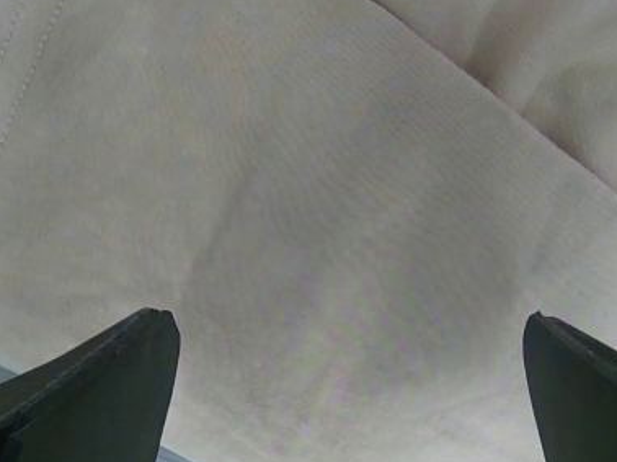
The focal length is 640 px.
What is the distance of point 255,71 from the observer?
15.4 cm

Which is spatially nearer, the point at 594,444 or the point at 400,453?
the point at 594,444

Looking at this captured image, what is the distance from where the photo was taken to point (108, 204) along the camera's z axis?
16.6cm

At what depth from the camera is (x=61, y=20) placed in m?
0.15

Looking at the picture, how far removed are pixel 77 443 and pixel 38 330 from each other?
0.09m

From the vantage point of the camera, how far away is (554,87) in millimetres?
152

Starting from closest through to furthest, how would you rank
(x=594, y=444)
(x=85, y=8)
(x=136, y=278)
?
(x=594, y=444) → (x=85, y=8) → (x=136, y=278)

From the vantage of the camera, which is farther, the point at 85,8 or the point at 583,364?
the point at 85,8

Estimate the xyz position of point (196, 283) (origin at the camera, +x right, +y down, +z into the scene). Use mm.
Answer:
(-29, 14, 172)

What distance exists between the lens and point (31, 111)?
16.0 cm

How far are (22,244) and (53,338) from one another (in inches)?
1.08

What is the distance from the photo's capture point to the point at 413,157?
159mm

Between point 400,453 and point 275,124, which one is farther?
point 400,453

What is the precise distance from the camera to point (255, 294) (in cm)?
17.2

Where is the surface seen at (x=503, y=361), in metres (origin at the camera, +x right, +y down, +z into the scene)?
(0.055, 0.037, 0.175)

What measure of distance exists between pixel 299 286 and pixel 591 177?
0.265 ft

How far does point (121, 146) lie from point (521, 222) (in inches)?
4.03

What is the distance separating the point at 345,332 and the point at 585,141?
0.08 m

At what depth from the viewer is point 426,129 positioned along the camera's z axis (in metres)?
0.16

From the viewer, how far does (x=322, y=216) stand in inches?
6.48

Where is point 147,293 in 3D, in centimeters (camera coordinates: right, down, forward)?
(-4.2, 1.7, 17.3)

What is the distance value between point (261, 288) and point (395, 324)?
3.7 centimetres

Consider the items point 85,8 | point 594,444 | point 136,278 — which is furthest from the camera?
point 136,278
